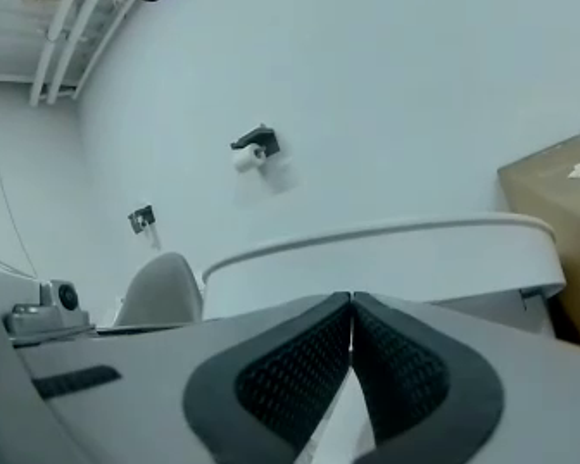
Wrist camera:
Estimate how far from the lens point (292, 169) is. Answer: 39.9 in.
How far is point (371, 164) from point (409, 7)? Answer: 22.2 in.
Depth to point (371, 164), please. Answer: 32.7 in.
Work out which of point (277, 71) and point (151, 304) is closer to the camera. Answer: Point (151, 304).
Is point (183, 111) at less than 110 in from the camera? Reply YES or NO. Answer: YES.
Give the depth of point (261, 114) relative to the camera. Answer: 40.1 in.
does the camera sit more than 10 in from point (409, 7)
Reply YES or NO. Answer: YES.
